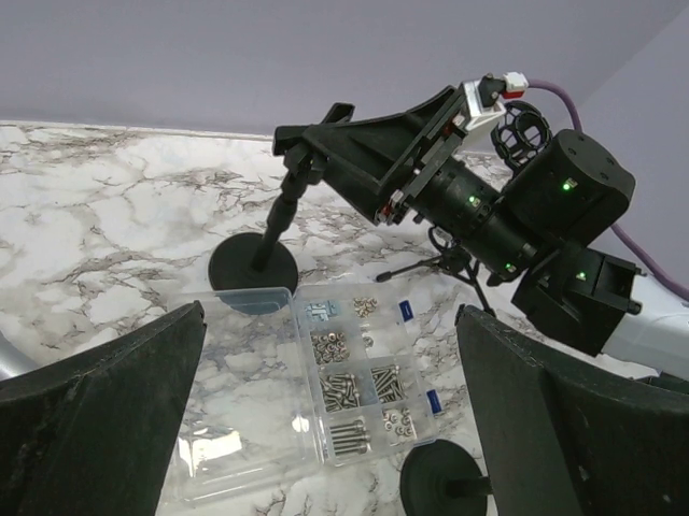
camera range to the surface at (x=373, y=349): 21.0 inches
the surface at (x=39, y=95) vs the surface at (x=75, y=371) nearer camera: The surface at (x=75, y=371)
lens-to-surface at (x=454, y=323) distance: 24.3 inches
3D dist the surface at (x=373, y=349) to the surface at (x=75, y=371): 18.2 inches
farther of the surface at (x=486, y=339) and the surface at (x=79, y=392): The surface at (x=486, y=339)
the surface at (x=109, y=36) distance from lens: 18.2 inches
